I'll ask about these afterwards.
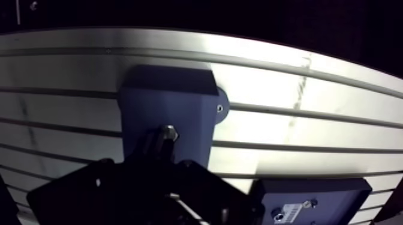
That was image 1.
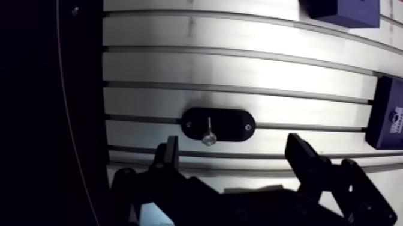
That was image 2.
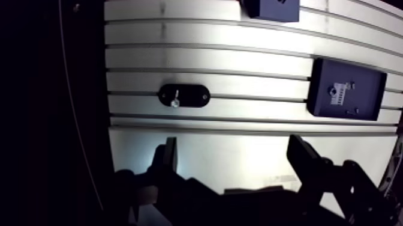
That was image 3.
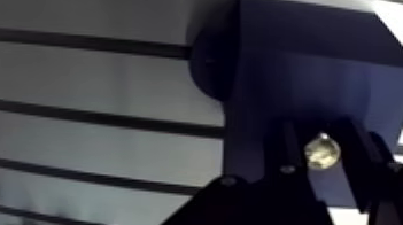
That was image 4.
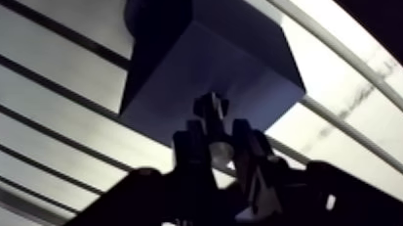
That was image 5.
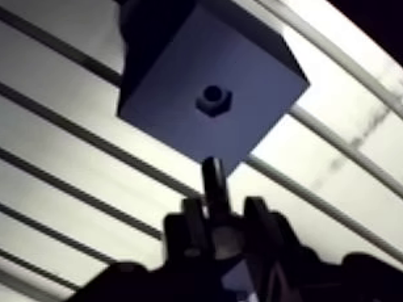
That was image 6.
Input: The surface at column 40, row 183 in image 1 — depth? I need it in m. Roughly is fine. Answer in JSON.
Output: {"result_m": 0.31}
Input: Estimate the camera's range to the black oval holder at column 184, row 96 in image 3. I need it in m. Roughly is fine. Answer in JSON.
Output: {"result_m": 0.45}
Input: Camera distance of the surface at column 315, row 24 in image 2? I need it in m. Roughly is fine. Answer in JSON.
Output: {"result_m": 0.28}
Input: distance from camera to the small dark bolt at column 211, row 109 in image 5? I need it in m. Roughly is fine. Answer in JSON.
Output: {"result_m": 0.19}
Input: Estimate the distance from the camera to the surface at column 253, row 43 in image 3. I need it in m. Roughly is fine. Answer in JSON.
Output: {"result_m": 0.43}
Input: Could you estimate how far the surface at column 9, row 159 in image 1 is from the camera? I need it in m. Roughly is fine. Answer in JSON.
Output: {"result_m": 0.28}
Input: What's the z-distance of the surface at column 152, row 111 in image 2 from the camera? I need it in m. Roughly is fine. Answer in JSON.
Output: {"result_m": 0.32}
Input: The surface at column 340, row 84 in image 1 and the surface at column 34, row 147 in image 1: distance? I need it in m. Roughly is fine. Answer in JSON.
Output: {"result_m": 0.42}
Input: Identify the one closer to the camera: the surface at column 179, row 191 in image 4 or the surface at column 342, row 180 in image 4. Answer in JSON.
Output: {"result": "surface at column 342, row 180 in image 4"}
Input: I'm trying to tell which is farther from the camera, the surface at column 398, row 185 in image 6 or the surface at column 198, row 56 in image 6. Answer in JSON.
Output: {"result": "surface at column 398, row 185 in image 6"}
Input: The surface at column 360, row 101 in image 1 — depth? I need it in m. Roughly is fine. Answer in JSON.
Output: {"result_m": 0.25}
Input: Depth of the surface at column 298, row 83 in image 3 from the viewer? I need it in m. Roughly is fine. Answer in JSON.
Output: {"result_m": 0.46}
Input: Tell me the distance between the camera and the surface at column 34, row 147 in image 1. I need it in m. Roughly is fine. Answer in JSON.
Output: {"result_m": 0.27}
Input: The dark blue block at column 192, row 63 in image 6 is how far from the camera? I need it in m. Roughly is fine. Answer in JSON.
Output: {"result_m": 0.25}
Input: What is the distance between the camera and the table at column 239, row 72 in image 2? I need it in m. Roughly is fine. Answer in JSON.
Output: {"result_m": 0.30}
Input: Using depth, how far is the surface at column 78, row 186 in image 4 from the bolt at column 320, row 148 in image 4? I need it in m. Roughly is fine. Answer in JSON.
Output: {"result_m": 0.19}
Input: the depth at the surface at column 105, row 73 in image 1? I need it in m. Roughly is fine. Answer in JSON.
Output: {"result_m": 0.23}
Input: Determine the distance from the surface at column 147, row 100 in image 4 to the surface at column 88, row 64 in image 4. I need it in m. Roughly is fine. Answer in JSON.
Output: {"result_m": 0.04}
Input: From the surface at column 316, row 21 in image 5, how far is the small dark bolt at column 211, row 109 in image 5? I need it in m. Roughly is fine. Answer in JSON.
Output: {"result_m": 0.11}
